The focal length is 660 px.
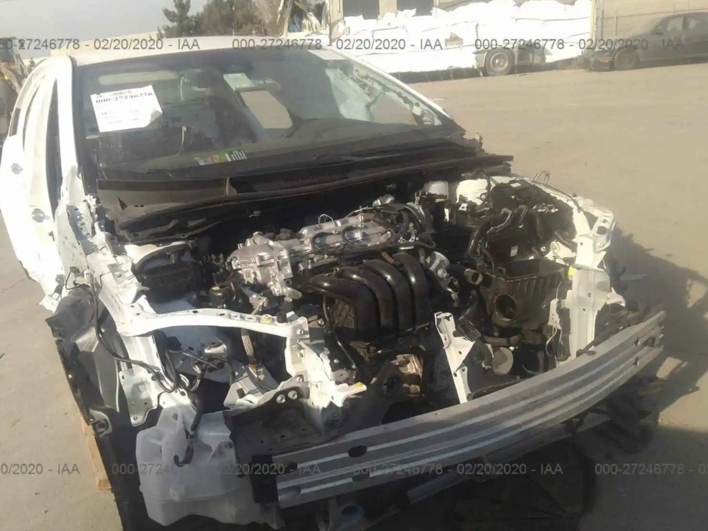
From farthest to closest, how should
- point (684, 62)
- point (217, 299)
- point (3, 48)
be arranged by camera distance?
1. point (684, 62)
2. point (3, 48)
3. point (217, 299)

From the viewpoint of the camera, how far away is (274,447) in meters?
2.17

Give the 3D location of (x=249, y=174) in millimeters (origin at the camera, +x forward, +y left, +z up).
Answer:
(3050, 479, 417)

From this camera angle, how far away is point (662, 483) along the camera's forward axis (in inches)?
114

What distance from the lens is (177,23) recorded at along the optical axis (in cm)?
3762

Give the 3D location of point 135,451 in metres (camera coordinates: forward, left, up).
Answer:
(2.31, 0.78, -0.66)

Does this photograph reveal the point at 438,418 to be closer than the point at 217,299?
Yes

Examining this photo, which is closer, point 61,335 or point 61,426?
point 61,335

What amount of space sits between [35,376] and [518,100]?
13.1 m

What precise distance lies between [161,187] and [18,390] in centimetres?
198

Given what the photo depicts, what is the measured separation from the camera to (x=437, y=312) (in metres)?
2.72

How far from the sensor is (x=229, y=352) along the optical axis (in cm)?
255

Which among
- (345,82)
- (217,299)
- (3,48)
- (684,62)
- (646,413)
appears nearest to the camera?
(217,299)

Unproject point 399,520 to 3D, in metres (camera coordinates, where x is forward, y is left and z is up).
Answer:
(2.77, -0.19, -1.09)

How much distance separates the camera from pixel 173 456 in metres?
2.12

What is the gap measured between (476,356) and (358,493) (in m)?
0.77

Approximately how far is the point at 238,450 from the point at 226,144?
1706 mm

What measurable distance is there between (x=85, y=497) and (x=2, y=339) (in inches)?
88.4

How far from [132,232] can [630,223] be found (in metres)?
4.95

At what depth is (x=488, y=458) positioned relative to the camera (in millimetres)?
2373

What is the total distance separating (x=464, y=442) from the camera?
7.42 feet

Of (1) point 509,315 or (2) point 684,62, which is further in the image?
(2) point 684,62

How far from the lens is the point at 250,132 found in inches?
137
